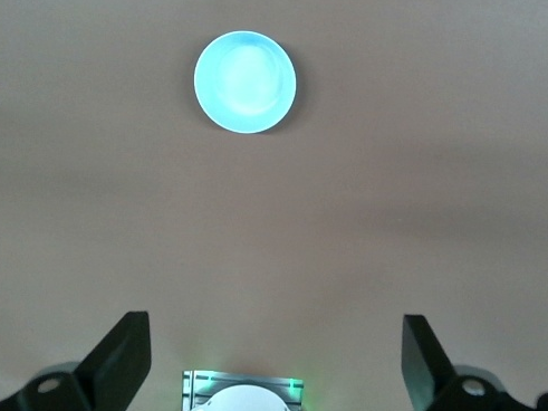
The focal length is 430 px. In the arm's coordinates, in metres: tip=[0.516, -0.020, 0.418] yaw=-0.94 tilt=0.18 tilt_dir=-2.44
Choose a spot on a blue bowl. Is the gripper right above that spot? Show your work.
Blue bowl: pixel (244, 75)
Where the gripper would land: (292, 119)
Offset right in the picture ≈ -0.059 m
Offset up in the picture ≈ 0.058 m
Picture right, in the arm's axes = (cos(yaw), sin(yaw)) = (cos(-0.94), sin(-0.94)) = (0.590, -0.808)
Picture up, in the arm's axes = (-sin(yaw), cos(yaw)) = (0.808, 0.590)
Move = offset right × picture right + offset up × picture up = -0.059 × (0.590, -0.808) + 0.058 × (0.808, 0.590) = (0.012, 0.082) m
New position = tip + move = (0.516, -0.020) + (0.012, 0.082) = (0.528, 0.062) m
Distance to move = √(0.012² + 0.082²) = 0.083 m
Lined up (within 0.02 m)? 0.083 ≥ 0.02, so no
